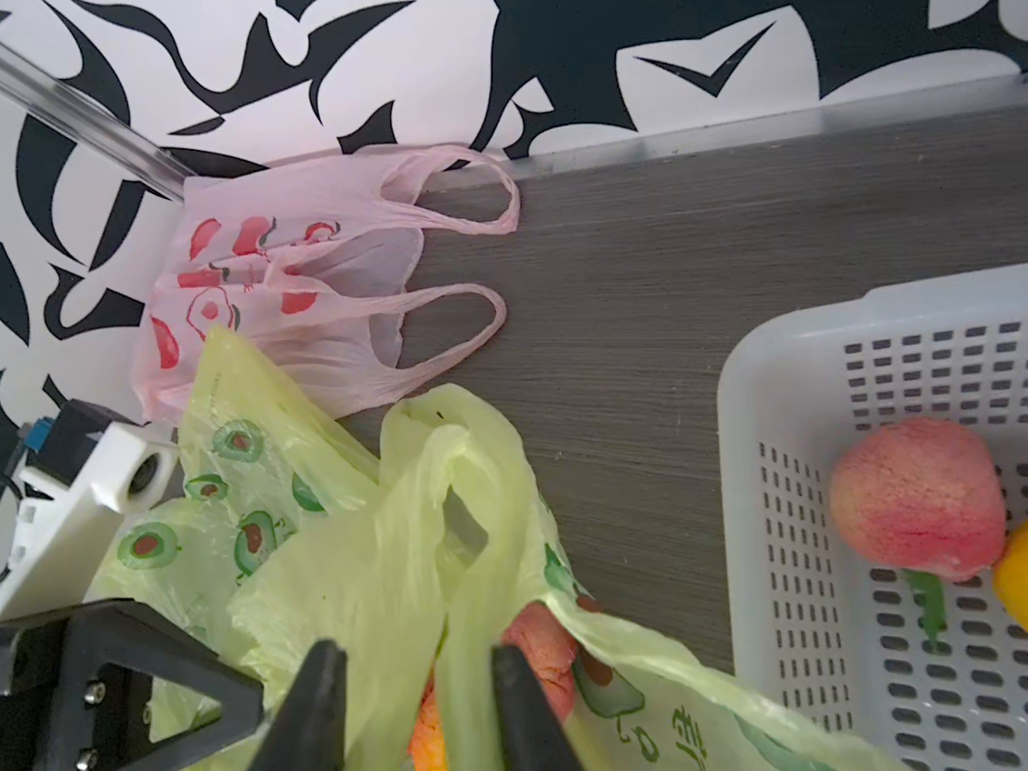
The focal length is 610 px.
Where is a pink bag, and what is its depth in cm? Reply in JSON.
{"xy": [298, 244], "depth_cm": 60.4}
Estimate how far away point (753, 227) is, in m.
0.399
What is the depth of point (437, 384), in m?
0.496
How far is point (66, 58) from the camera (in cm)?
59.3
